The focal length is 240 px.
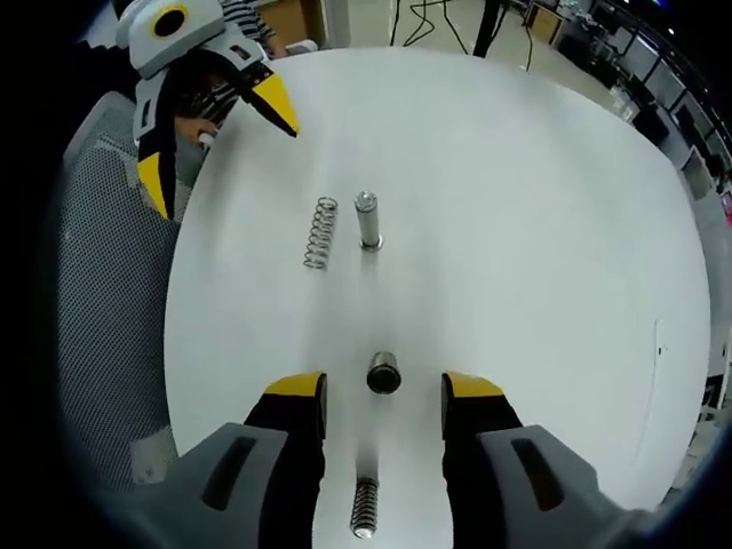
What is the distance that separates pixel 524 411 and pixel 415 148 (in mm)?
243

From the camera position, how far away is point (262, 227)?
184 mm

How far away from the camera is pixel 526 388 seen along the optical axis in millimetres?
143

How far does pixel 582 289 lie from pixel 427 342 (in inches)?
6.23

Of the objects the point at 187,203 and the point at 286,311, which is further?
the point at 187,203

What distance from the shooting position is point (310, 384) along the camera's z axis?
0.094 m

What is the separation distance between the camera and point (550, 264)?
0.553 feet

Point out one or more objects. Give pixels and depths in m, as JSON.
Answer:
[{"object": "loose spring", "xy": [321, 232], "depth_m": 0.180}]

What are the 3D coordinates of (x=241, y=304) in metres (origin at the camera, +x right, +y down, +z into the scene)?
(-0.103, 0.027, 0.167)

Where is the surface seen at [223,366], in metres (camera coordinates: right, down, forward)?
(-0.119, 0.076, 0.154)

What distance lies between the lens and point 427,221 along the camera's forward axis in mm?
181

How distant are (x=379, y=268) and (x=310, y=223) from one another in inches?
2.55

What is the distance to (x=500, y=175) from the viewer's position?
19.2cm

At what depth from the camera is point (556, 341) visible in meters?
0.152

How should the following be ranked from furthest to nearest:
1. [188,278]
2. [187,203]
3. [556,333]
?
[187,203] > [188,278] > [556,333]

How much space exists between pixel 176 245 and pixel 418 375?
0.823 ft

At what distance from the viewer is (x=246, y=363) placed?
155 millimetres

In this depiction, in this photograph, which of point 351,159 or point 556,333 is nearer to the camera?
point 556,333
